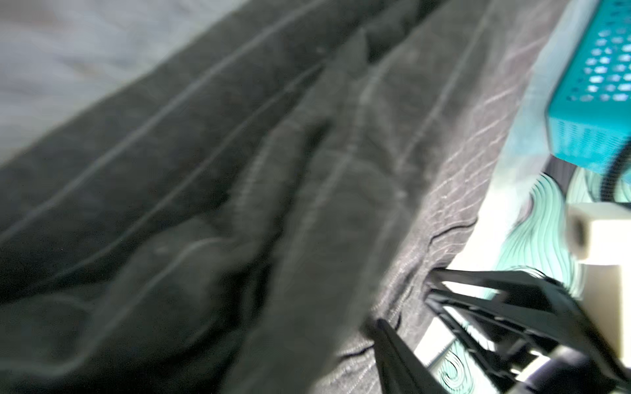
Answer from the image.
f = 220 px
### Who's closer to the camera, the spot at (516,251) or the spot at (536,283)?
The spot at (536,283).

### Who's closer to the camera, the spot at (571,208) or the spot at (55,13)?
The spot at (55,13).

### Range to the spot at (385,332)? [m] Roughly is fine.
0.08 m.

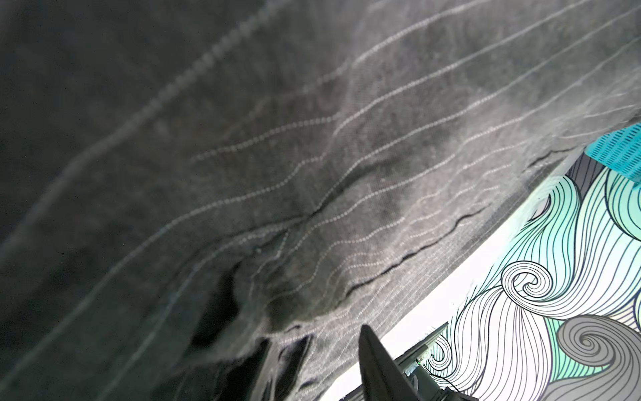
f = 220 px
### Who's closer to the camera, the spot at (407,370) or the spot at (361,262)?
The spot at (361,262).

### Who's closer to the camera, the spot at (360,275) or the spot at (409,43)?
The spot at (409,43).

### Range to the spot at (575,375)? [m] Roughly is fine.
0.54 m.

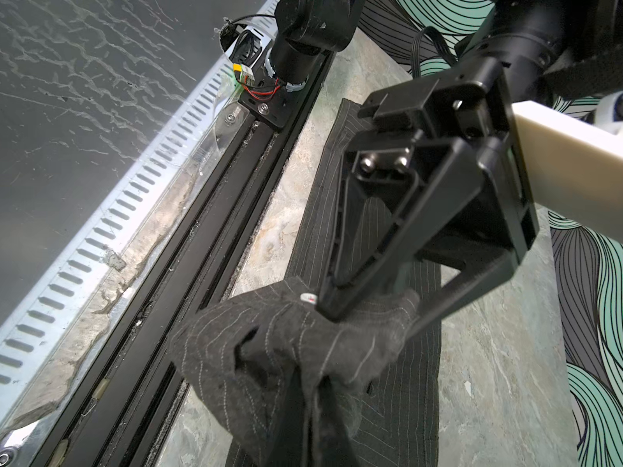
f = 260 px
### Who's closer to the camera, the spot at (617,384) or the spot at (159,46)?
The spot at (159,46).

### Who's closer to the camera, the spot at (531,80) or the spot at (21,227)?
The spot at (531,80).

### Range to the spot at (47,353)? [m] Roughly is fine.
0.21 m.

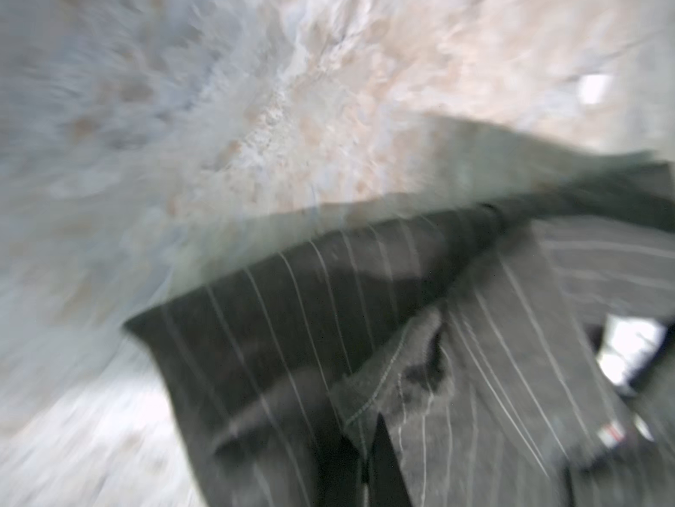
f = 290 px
### Who's closer to the camera, the spot at (621,80) or the spot at (65,181)?
The spot at (65,181).

### Range to the spot at (276,130)? [m] Roughly is fine.
0.11 m.

